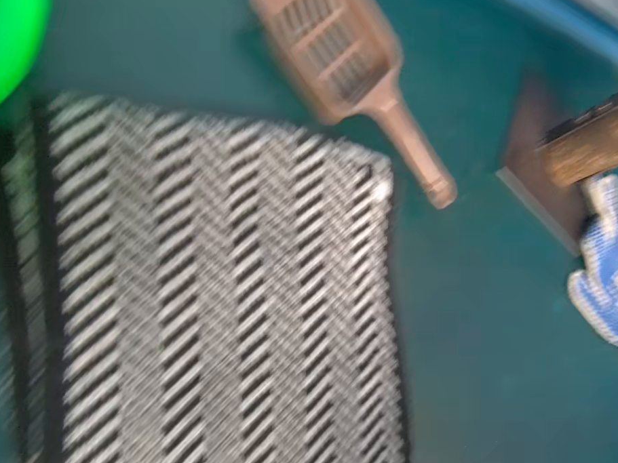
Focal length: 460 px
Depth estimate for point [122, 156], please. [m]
About 0.261 m.

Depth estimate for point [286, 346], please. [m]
About 0.286 m.

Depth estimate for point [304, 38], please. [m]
About 0.335 m.

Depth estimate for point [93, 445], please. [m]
About 0.221 m.

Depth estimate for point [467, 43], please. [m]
About 0.448 m.

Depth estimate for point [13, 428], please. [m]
About 0.210 m.

